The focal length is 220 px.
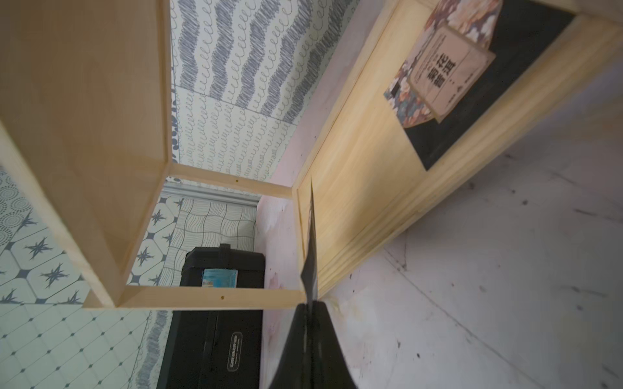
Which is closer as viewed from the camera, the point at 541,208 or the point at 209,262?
the point at 541,208

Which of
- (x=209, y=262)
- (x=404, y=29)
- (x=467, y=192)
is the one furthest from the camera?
(x=209, y=262)

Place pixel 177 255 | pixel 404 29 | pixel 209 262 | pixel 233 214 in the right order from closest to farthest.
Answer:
pixel 404 29 → pixel 209 262 → pixel 177 255 → pixel 233 214

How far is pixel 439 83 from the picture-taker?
0.448ft

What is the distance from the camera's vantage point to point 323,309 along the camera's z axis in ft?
0.288

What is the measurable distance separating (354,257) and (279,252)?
0.298m

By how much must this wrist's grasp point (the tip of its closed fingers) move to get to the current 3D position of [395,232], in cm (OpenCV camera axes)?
(6.1, -2.3, 5.8)

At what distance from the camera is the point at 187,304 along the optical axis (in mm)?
220

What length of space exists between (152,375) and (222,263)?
318 mm

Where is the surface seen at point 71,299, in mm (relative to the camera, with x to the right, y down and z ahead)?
(-573, 247, 526)

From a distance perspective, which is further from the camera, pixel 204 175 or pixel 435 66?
pixel 204 175

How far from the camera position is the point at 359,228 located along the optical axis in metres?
0.192

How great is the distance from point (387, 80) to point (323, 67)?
28.1 centimetres

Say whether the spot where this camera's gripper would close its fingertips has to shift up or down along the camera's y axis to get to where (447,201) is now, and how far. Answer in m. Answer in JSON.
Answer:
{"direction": "up", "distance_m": 0.044}

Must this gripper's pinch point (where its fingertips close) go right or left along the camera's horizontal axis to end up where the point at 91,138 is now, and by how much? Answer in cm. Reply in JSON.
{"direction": "left", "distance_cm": 12.7}

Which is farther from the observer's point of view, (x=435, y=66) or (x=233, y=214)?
(x=233, y=214)

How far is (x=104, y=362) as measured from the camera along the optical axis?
19.76 inches

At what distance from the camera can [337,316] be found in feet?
0.770

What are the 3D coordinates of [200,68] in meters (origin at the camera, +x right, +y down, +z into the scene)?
(-0.211, -0.223, 0.426)

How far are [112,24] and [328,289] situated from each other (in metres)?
0.245

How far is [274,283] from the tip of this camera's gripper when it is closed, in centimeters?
39.2

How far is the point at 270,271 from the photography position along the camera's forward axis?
1.630ft

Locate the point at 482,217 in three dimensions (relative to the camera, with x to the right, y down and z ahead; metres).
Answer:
(0.099, 0.014, 0.124)

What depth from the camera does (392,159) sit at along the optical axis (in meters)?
0.169

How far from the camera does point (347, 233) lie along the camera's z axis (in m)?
0.207

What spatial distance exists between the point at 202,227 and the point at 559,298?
79.8cm

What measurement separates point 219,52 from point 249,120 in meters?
0.155
